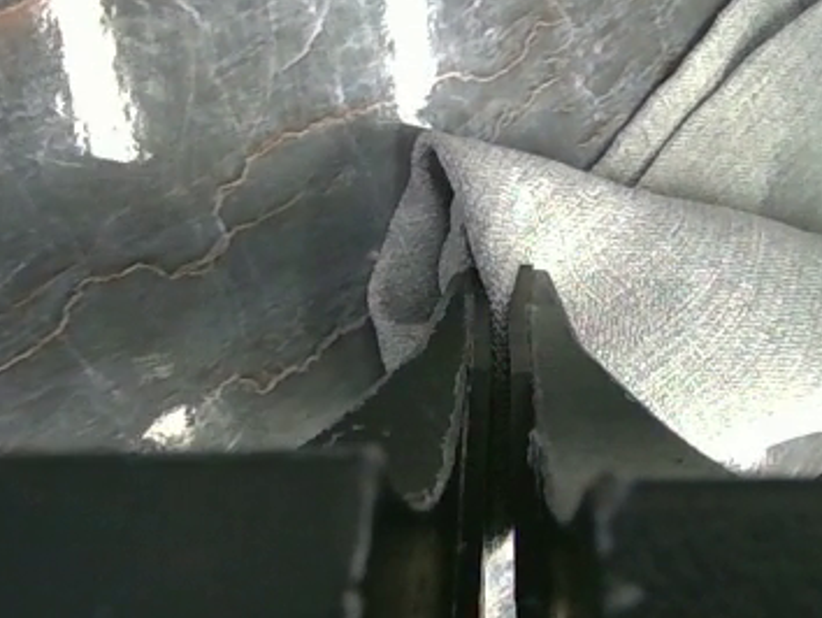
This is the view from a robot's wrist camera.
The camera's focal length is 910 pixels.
how much further forward from the fingertips to the cloth at (720, 259)
I need it in inches.
=> 1.0 inches forward.
How far do the fingertips need to slide left or right to match up with the cloth at (720, 259), in inches?
=> It's 1.7 inches right.
